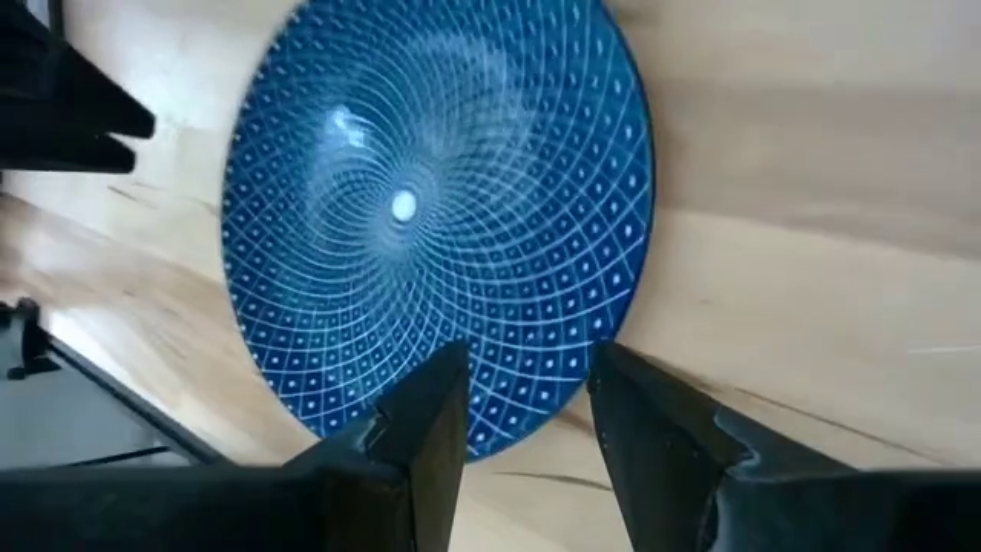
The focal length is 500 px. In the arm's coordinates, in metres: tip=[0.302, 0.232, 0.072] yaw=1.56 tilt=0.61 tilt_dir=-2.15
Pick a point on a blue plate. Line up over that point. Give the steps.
Blue plate: at (437, 213)
Spot straight below the gripper: (621, 322)
Offset right in the image ≈ -0.078 m
Offset up in the image ≈ 0.039 m
Image right, in the arm's axes = (cos(yaw), sin(yaw)) = (cos(1.56), sin(1.56)) = (0.011, 1.000)
Image up, in the arm's axes = (-sin(yaw), cos(yaw)) = (-1.000, 0.011)
Move = offset right · image right + offset up · image up = -0.078 · (0.011, 1.000) + 0.039 · (-1.000, 0.011) = (-0.040, -0.078) m
Goal = tip + move = (0.302, 0.232) + (-0.040, -0.078) = (0.262, 0.154) m
Distance to move = √((-0.040)² + (-0.078)²) = 0.088 m
Already lined up (within 0.02 m)? 0.088 ≥ 0.02, so no
